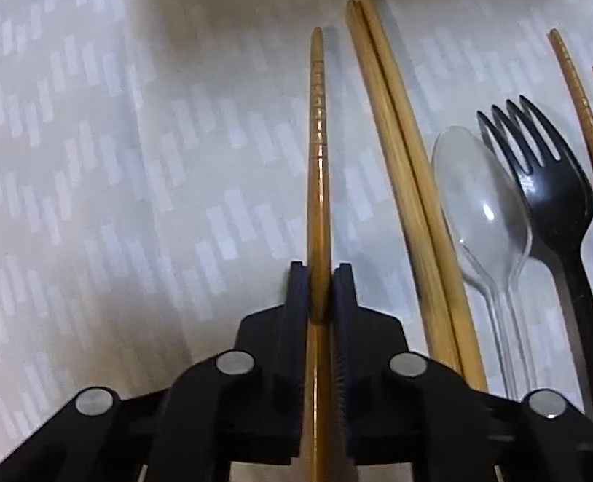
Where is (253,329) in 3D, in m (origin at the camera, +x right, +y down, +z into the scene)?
(-0.010, 0.020, 0.100)

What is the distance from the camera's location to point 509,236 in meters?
0.132

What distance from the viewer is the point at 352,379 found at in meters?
0.085

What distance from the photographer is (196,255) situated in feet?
0.429

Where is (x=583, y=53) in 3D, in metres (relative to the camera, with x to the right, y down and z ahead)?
(0.109, -0.067, 0.132)

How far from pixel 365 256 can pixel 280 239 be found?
2.5 centimetres

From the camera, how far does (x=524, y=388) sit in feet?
0.430

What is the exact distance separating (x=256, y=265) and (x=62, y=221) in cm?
6.5

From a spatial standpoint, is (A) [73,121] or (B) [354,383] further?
(A) [73,121]

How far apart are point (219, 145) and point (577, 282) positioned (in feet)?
0.409

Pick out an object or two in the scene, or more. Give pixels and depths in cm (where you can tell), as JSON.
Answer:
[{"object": "brown chopstick", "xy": [317, 156], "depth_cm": 13.1}, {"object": "white patterned tablecloth", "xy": [68, 141], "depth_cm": 13.1}, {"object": "clear plastic spoon", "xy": [484, 199]}, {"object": "black fork", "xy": [549, 178], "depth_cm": 12.3}]

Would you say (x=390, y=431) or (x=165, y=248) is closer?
(x=390, y=431)

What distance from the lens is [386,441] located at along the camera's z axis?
7.4 centimetres

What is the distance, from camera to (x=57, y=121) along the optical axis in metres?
0.131

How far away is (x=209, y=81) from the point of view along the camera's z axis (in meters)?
0.131

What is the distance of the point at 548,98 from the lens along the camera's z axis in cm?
13.2

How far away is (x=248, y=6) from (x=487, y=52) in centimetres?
8.3
